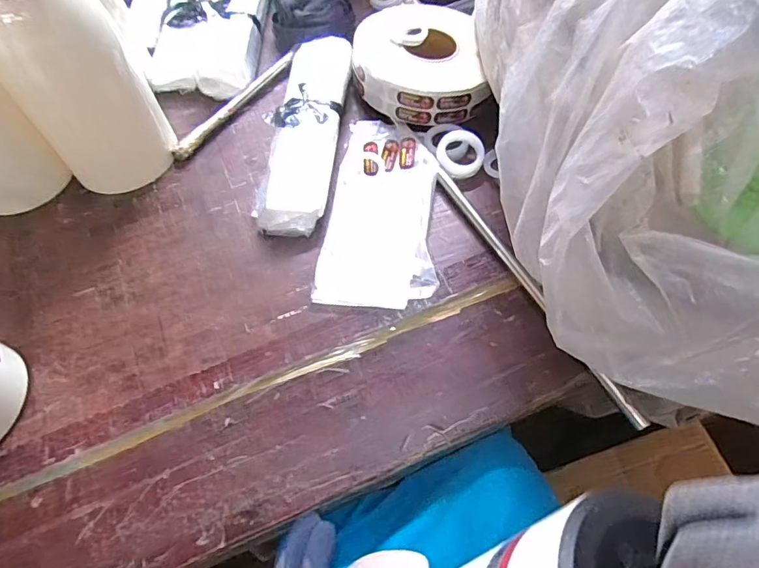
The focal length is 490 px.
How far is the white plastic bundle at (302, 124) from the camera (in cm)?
63.7
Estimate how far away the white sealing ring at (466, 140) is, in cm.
60.7
